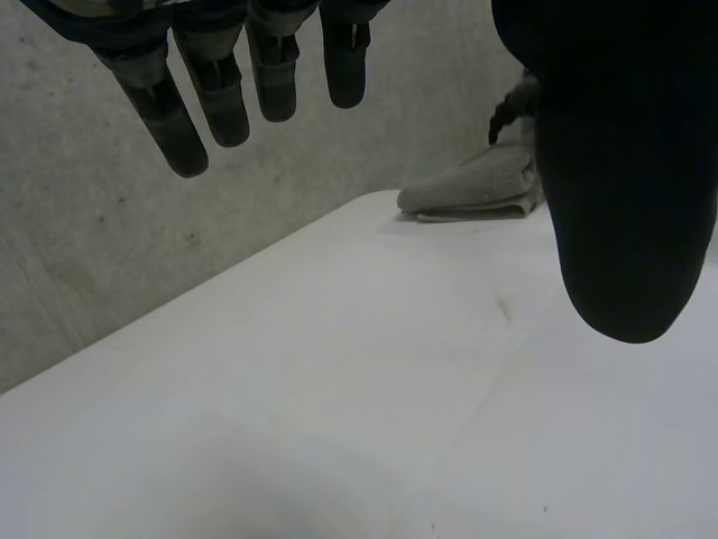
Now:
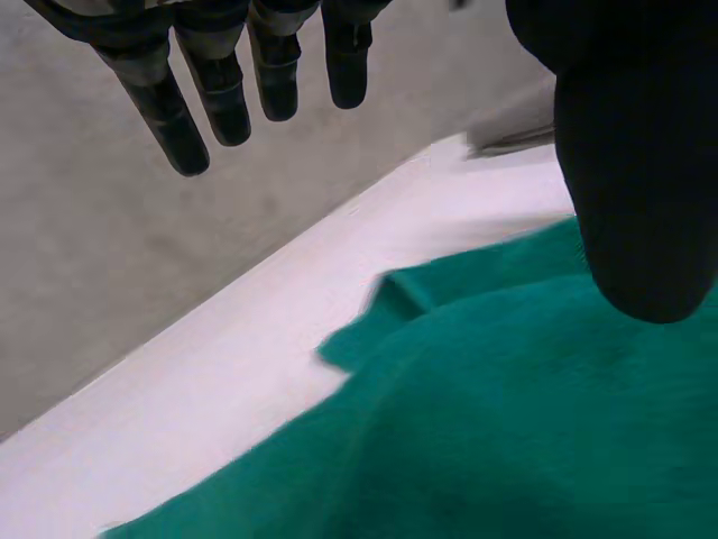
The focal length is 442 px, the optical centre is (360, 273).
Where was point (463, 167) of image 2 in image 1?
[396, 229]
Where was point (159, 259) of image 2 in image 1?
[61, 290]
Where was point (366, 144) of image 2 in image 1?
[301, 188]
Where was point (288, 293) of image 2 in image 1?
[208, 344]
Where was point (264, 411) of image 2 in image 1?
[174, 491]
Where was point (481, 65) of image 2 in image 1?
[416, 127]
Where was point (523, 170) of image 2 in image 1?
[452, 243]
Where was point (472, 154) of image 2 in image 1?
[404, 216]
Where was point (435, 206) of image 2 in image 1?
[367, 266]
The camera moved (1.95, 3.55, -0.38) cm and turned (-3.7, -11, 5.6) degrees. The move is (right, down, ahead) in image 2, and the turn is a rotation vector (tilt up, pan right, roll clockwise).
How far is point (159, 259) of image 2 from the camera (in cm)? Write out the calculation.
Match in image 1: (61, 290)
Lens distortion: small
Without the rotation = (61, 290) rotated by (3.7, 11, -5.6) degrees = (173, 283)
Shift in y = 283 - 259 = 24 px
Pixels from centre = 283 - 273 = 10 px
Depth = (focal length * move down - pixels from centre * move ahead) / shift = (442 * 3.55 - 10 * (-0.38)) / 24 = (1569.1 - (-3.8)) / 24 = 1572.9 / 24 = 65.5 cm
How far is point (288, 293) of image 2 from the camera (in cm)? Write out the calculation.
Match in image 1: (208, 344)
Lens distortion: small
Without the rotation = (208, 344) rotated by (3.7, 11, -5.6) degrees = (305, 322)
Shift in y = 322 - 293 = 29 px
Pixels from centre = 322 - 273 = 49 px
Depth = (focal length * move down - pixels from centre * move ahead) / shift = (442 * 3.55 - 49 * (-0.38)) / 29 = (1569.1 - (-18.62)) / 29 = 1587.72 / 29 = 54.7 cm
